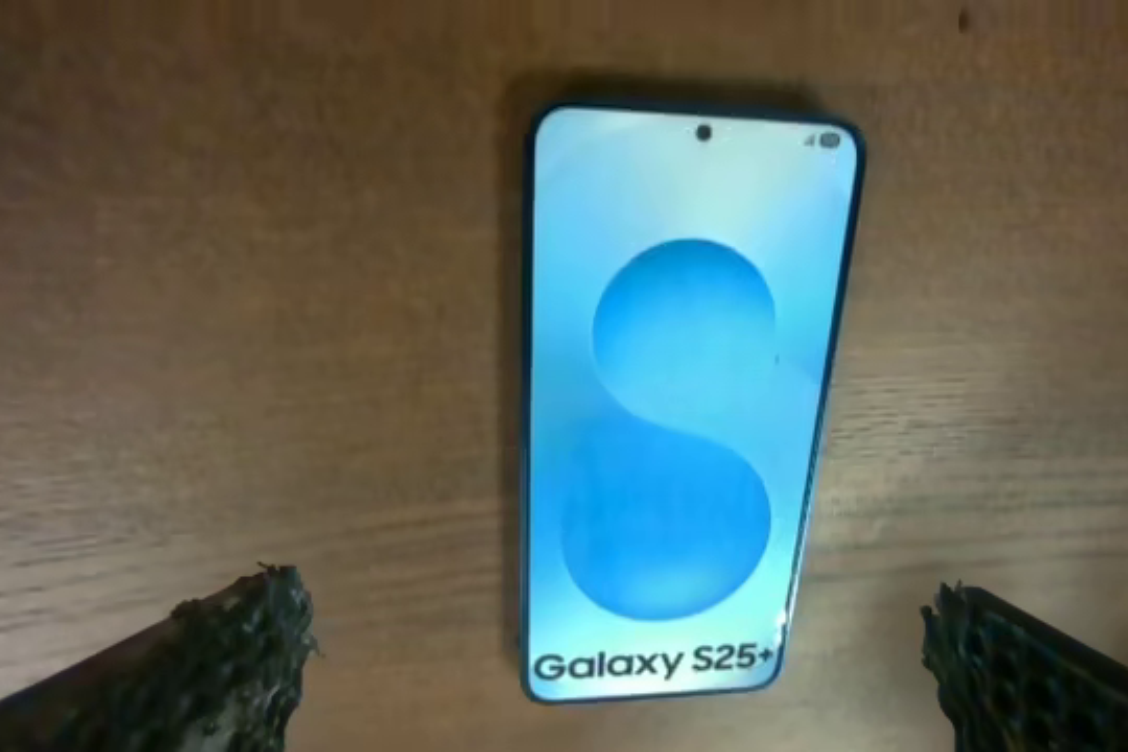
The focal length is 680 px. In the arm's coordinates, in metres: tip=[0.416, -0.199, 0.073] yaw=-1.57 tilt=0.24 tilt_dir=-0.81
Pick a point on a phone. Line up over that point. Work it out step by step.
Phone: pixel (694, 205)
Where the gripper would land: (575, 431)
Offset right in the image: about 0.027 m
Offset up in the image: about 0.053 m
Image right, in the arm's axes = (cos(yaw), sin(yaw)) = (cos(-1.57), sin(-1.57)) = (0.001, -1.000)
Image up, in the arm's axes = (-sin(yaw), cos(yaw)) = (1.000, 0.001)
Move = offset right * image right + offset up * image up = 0.027 * (0.001, -1.000) + 0.053 * (1.000, 0.001) = (0.053, -0.027) m
Target = tip + move = (0.416, -0.199) + (0.053, -0.027) = (0.469, -0.226) m
Distance to move = sqrt(0.053^2 + (-0.027)^2) = 0.059 m
Lined up to begin with (within 0.02 m)? 0.059 >= 0.02, so no
